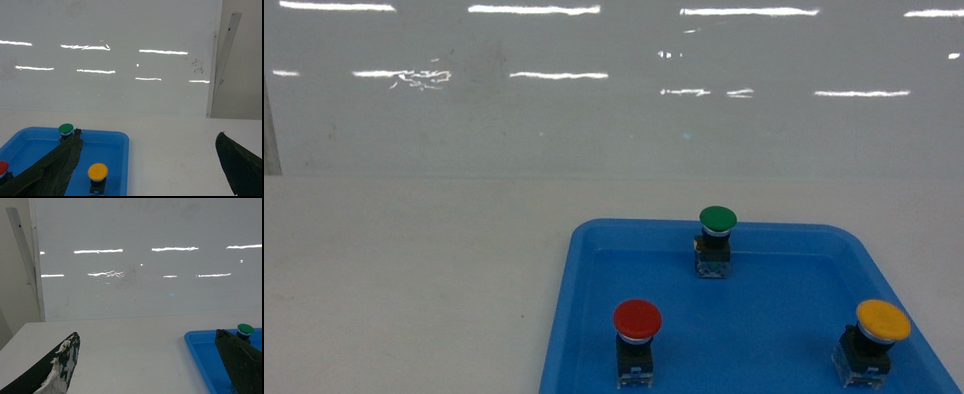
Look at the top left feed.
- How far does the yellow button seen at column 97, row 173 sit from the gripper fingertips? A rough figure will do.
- 10 in
